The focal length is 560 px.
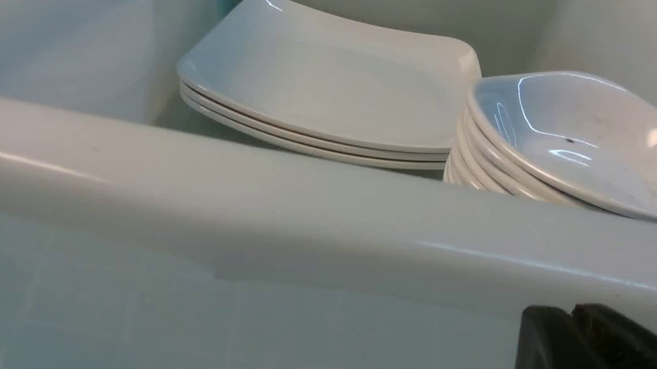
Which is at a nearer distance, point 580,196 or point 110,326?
point 110,326

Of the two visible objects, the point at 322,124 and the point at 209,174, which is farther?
the point at 322,124

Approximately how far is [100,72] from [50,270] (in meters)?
0.190

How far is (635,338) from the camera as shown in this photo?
0.098 meters

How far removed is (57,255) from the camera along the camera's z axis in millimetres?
163

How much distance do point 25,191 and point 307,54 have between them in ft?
1.308

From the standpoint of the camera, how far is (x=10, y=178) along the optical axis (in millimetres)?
134

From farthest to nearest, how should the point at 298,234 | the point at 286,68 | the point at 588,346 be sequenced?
the point at 286,68 → the point at 298,234 → the point at 588,346

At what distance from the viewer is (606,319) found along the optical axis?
105 mm

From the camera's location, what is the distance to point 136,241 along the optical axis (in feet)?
0.460

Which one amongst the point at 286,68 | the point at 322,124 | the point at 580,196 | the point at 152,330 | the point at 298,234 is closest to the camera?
the point at 298,234

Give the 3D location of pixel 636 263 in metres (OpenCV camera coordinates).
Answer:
(0.076, 0.019, 0.137)

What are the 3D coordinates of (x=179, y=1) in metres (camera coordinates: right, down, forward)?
(-0.115, -0.141, 0.447)

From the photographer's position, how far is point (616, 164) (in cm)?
28.8

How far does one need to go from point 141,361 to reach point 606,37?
17.55 inches

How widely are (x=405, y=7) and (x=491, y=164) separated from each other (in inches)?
15.24

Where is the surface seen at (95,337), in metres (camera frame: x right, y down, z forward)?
(-0.080, 0.053, 0.196)

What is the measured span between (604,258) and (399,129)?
0.980 ft

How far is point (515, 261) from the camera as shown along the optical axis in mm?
130

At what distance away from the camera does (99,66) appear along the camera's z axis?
1.084 ft

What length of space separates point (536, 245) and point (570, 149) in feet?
0.585

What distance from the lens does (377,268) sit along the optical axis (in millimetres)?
133

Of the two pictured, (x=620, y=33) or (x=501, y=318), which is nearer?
(x=501, y=318)
